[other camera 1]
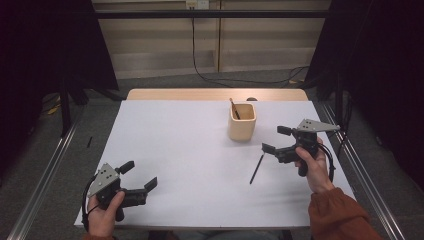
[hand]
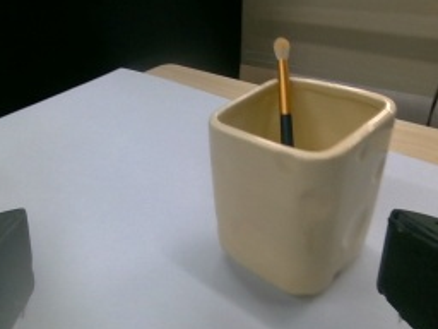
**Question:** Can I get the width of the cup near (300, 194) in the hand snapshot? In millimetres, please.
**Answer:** My estimate is 115 mm.

